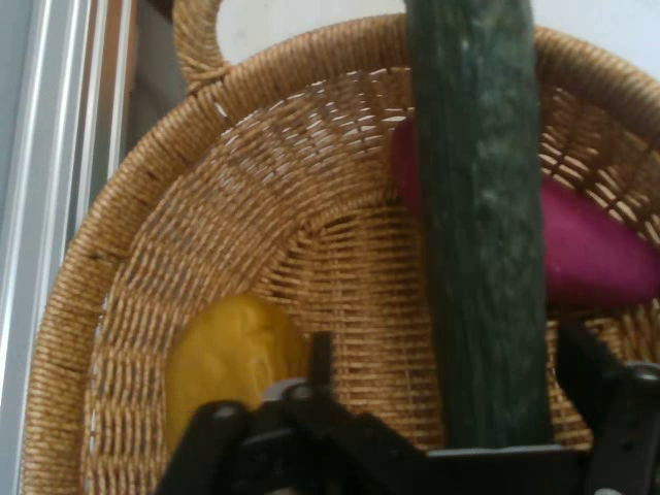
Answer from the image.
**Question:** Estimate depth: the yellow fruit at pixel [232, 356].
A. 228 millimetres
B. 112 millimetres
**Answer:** A

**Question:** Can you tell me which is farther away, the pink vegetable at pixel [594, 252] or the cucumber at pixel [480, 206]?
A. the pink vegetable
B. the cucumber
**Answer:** A

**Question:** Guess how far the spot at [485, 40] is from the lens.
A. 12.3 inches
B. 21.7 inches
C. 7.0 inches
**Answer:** C

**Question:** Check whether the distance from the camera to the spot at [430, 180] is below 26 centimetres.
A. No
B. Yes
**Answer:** B

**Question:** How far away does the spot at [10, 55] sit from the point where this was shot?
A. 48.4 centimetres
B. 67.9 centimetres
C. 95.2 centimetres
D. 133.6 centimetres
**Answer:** A

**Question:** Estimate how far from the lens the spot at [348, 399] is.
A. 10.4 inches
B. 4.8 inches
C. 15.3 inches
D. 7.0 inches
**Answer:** A

